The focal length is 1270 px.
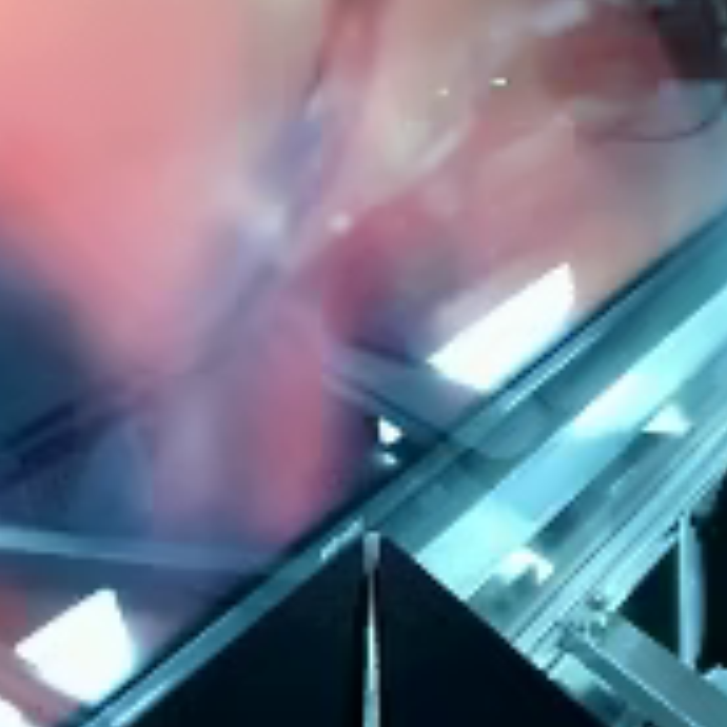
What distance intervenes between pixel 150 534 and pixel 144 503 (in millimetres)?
12

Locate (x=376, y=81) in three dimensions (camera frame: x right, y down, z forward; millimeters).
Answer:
(5, -101, 457)

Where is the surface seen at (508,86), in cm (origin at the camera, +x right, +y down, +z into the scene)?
(6.0, -11.5, 52.7)

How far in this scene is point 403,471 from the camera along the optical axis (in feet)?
1.75

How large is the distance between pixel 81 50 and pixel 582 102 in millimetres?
290

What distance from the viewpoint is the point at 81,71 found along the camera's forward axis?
353mm

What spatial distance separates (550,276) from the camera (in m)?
0.59

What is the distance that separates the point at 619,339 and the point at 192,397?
305 millimetres

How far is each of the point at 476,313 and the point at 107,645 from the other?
0.22 meters

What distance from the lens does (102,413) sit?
38.9 centimetres

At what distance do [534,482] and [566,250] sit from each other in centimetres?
11.1

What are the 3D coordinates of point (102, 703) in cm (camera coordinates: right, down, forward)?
(-8.7, 11.4, 42.0)

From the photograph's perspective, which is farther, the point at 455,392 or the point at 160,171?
the point at 455,392

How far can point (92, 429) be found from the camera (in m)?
0.39

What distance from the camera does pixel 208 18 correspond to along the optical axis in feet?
1.26

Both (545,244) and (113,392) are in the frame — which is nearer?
(113,392)

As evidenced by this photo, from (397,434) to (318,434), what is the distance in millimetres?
53

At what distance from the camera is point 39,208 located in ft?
1.15

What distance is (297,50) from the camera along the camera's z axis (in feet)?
1.38

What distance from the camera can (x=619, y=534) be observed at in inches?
26.55

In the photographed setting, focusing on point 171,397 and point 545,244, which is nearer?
point 171,397
